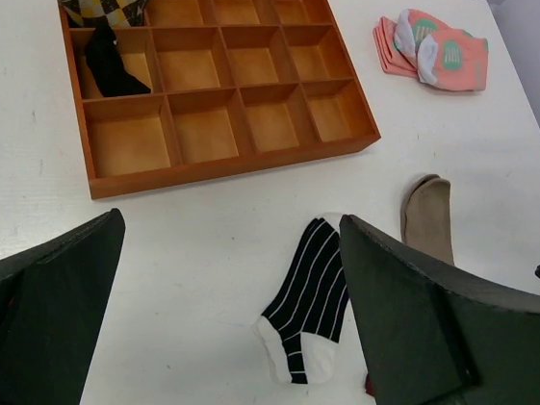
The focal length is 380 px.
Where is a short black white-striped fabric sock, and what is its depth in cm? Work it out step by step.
Position in the image: (298, 327)
Edges: (286, 382), (321, 217)
Span in the image = sqrt((321 - 286)^2 + (382 - 217)^2) = 169 px
True span: about 18.2 cm
Distance from the camera = focal length * true span / span in the image = 380 * 18.2 / 169 = 40.9 cm
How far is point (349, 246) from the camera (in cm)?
13.6
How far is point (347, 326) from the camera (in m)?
0.431
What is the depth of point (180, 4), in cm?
49.4
